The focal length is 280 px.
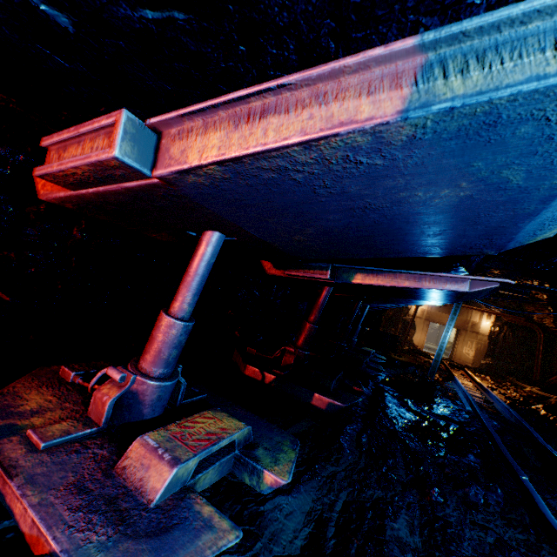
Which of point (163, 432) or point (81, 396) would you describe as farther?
point (81, 396)

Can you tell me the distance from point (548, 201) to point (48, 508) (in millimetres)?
2525

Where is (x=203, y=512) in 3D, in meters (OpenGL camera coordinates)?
(-0.39, -1.20, -1.43)

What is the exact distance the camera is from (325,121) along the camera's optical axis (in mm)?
865

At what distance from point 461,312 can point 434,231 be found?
21322 mm

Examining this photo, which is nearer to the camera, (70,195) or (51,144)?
(51,144)

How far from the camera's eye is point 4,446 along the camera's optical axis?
4.88 ft

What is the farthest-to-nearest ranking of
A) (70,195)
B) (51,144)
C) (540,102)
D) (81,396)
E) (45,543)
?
(81,396) → (70,195) → (51,144) → (45,543) → (540,102)

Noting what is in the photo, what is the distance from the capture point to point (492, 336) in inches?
710

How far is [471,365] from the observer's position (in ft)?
60.4

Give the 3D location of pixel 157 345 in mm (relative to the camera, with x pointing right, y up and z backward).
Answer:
(-875, -483, -2021)

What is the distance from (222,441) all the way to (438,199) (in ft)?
6.11

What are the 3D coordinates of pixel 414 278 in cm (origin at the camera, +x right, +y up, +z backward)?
(165, -1, -337)

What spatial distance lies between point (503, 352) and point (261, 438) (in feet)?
69.4

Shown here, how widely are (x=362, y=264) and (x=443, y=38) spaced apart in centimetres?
303

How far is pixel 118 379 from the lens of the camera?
6.26ft

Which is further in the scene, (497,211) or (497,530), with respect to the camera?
(497,530)

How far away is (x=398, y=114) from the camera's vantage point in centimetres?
77

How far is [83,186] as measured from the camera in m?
1.48

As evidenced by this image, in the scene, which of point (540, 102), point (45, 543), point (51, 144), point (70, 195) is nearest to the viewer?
point (540, 102)

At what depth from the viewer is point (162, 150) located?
3.96ft

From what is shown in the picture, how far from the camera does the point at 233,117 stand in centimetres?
105

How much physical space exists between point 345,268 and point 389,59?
3089mm
